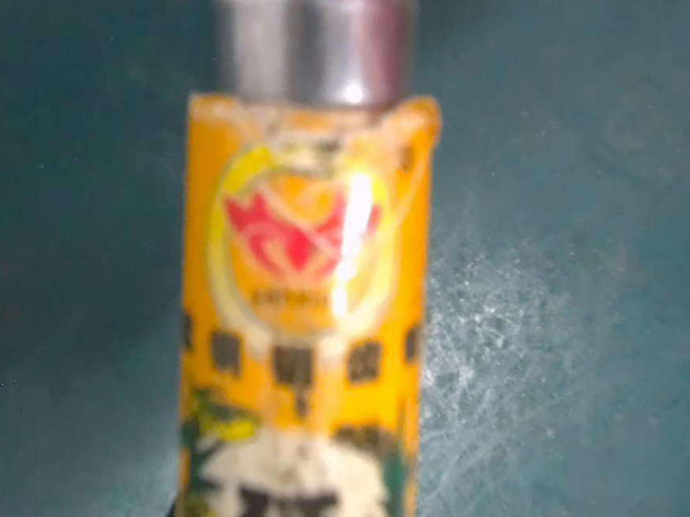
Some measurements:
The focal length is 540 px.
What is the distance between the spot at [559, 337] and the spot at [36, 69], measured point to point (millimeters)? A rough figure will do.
About 183 millimetres
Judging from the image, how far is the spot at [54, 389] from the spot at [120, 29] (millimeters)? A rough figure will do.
About 99 millimetres
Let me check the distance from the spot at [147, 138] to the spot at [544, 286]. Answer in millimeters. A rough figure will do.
About 137 millimetres
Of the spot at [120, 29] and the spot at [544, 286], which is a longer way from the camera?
The spot at [544, 286]
